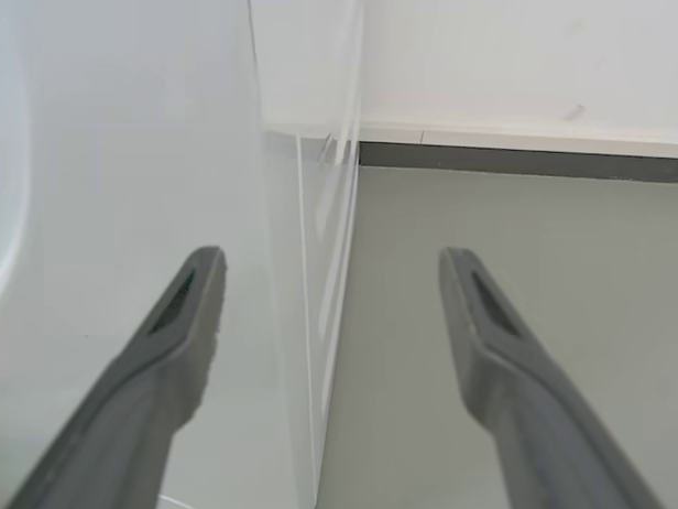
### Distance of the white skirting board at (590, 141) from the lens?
About 77 cm

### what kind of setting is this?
it looks like an indoor spot with a plain grey floor and a pale wall.

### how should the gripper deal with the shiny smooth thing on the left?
approach it slowly and touch it gently so the surface doesn't get scratched.

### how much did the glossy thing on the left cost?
can't tell from the photo

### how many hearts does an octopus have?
three

